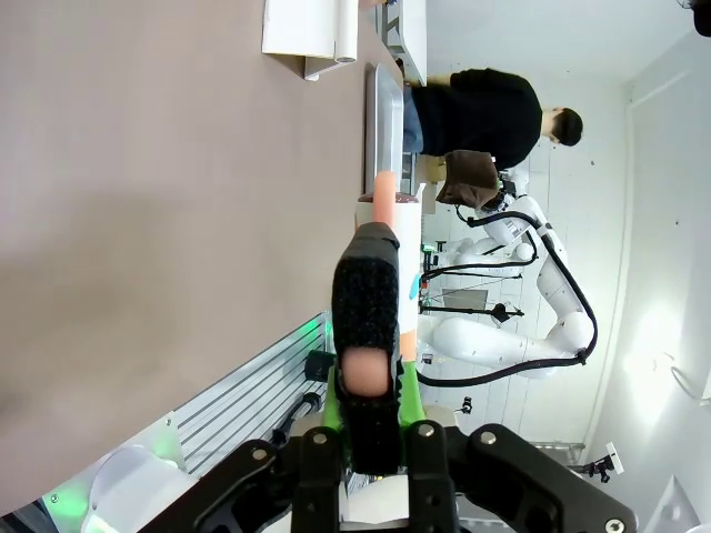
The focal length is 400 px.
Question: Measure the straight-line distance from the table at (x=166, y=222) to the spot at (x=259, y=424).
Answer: 22.4 inches

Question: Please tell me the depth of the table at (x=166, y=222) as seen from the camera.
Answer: 11.7 inches

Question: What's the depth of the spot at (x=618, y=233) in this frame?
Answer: 139.6 inches

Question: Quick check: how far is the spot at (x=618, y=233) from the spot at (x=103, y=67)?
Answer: 172.6 inches

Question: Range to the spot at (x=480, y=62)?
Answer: 143.2 inches

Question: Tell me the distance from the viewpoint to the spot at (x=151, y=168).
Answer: 10.7 inches

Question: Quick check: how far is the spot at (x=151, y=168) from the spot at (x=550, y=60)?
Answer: 161.5 inches

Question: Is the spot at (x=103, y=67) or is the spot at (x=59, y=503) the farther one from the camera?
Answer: the spot at (x=59, y=503)

